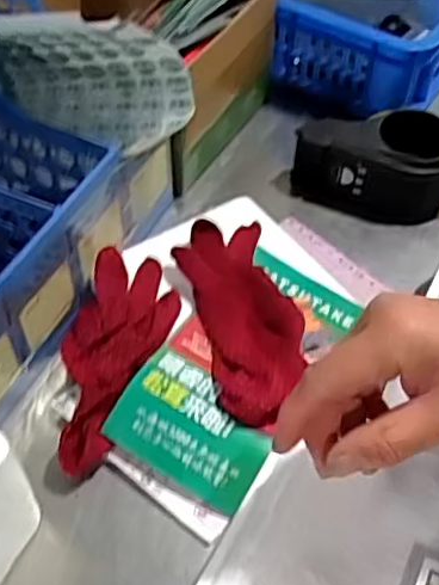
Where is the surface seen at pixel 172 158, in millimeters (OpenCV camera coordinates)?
(-43, -123, 664)

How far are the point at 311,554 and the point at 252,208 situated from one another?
354 mm

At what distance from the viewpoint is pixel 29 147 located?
2.129ft

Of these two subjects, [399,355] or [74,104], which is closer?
[399,355]

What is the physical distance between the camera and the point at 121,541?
20.47 inches

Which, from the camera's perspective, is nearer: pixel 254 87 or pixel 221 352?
pixel 221 352

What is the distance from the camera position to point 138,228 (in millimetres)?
678

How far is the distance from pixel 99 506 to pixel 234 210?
0.287m

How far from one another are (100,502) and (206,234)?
23.7cm

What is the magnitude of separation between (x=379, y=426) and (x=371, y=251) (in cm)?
38.2

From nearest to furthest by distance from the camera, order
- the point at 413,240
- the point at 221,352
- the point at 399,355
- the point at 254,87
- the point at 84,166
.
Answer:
1. the point at 399,355
2. the point at 221,352
3. the point at 84,166
4. the point at 413,240
5. the point at 254,87

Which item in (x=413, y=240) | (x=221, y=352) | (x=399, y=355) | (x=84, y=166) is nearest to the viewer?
(x=399, y=355)

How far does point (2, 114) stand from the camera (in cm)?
62.6

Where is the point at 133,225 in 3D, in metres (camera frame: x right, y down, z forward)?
(-0.078, -0.060, 0.653)

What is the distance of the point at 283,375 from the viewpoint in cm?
54.1

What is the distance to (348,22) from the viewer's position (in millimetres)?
726

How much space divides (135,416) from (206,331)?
8.9cm

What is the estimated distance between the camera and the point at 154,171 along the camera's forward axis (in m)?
0.655

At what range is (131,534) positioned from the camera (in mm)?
520

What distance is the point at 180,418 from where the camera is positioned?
1.748ft

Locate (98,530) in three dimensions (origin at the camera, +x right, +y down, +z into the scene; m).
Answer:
(-0.088, 0.175, 0.525)

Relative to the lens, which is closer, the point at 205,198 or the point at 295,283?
the point at 295,283

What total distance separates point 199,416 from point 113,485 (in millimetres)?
83
